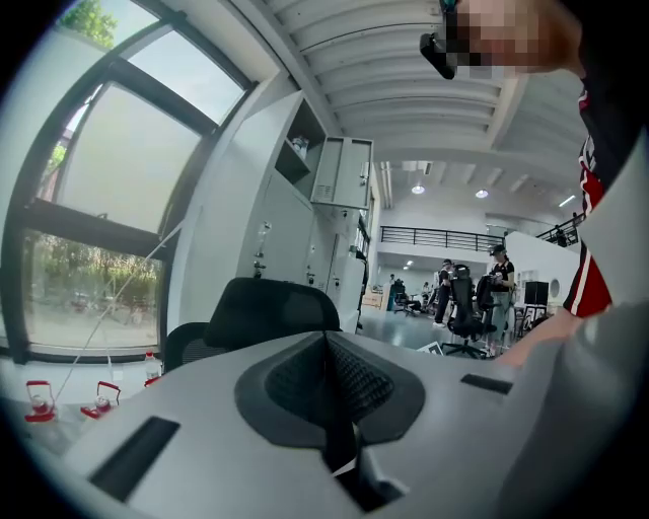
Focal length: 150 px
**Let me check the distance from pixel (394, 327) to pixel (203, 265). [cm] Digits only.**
341.5

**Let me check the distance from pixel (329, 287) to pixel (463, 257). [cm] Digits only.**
671.7

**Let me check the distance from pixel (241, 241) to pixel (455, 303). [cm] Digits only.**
246.7

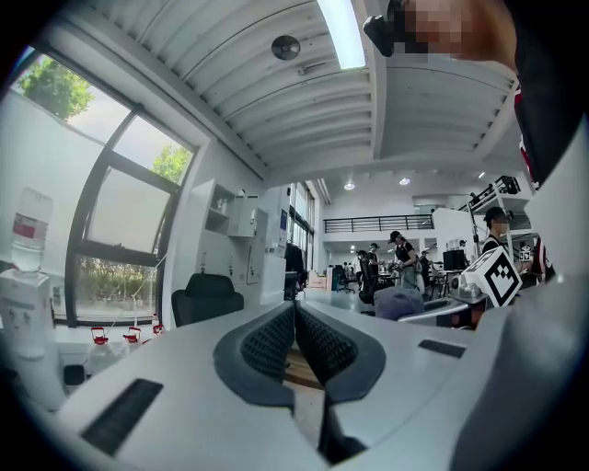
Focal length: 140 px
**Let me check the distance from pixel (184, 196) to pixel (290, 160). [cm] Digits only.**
180.5

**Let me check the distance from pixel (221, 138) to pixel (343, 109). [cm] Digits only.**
164.6

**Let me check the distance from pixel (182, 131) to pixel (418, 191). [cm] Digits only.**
763.3

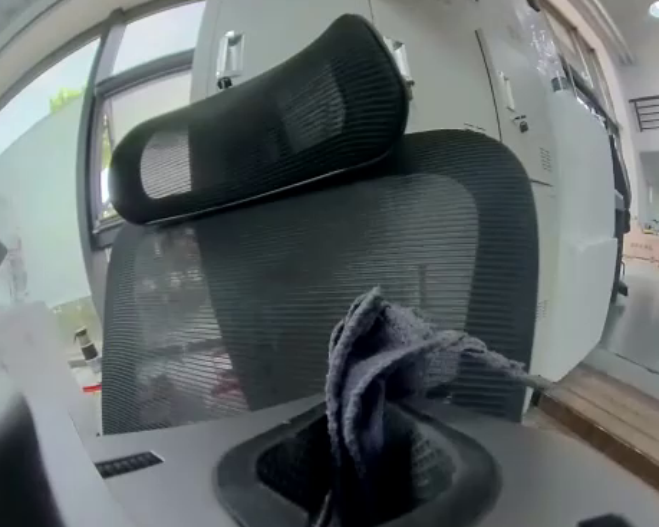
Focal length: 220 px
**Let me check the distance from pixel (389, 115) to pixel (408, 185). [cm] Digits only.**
5.7

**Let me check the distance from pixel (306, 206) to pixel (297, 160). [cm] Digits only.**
3.9

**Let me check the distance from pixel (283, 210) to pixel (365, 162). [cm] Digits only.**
8.5

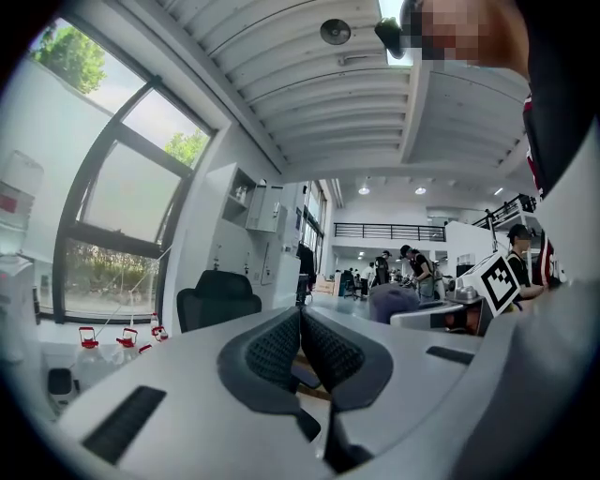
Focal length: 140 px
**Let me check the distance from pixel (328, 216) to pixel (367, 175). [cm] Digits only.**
338.2

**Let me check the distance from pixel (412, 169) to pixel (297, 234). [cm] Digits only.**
256.4

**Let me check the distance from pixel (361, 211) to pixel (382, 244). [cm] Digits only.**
162.8

